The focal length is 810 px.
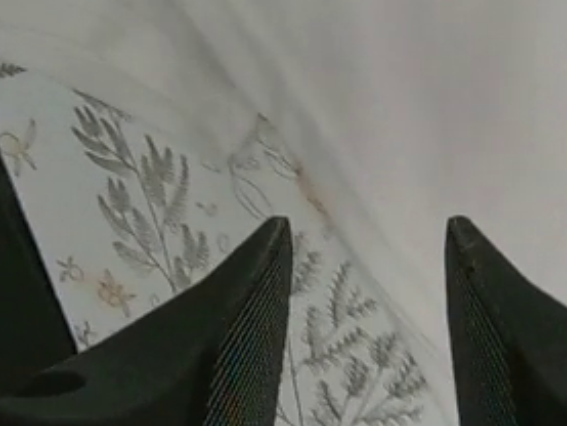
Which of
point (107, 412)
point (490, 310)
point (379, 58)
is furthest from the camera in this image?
point (379, 58)

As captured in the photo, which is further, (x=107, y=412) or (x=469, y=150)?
(x=469, y=150)

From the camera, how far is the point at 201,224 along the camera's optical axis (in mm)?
286

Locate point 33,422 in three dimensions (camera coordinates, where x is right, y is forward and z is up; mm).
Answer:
(-13, 45, -11)

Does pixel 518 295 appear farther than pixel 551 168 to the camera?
No

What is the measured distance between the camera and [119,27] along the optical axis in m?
0.262

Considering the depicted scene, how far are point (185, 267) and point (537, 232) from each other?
12.3 cm

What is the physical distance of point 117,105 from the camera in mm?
274

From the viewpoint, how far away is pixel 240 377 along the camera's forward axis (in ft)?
0.316

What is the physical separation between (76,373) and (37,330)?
24.8cm

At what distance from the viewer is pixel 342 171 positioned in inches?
10.50

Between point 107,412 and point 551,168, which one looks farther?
point 551,168

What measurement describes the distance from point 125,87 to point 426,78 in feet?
0.326

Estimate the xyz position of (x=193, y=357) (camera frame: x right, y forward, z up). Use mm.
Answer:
(-9, 87, -15)

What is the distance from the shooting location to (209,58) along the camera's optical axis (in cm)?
26.0

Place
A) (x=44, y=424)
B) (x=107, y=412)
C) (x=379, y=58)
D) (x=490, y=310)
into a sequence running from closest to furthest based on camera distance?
(x=44, y=424) → (x=107, y=412) → (x=490, y=310) → (x=379, y=58)

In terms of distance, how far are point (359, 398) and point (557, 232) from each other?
97 millimetres

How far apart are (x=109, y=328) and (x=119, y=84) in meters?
0.095

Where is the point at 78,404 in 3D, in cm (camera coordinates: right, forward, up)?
(-1.7, 7.1, -1.6)

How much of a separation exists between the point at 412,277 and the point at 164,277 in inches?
3.49

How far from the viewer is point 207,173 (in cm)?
27.7

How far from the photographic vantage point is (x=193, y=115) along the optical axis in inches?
10.62

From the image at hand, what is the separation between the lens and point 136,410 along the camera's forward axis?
67 millimetres
